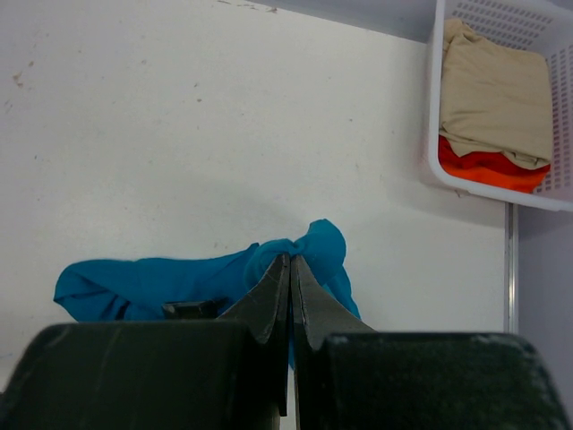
Give the pixel coordinates of the basket. Answer: <434, 107>
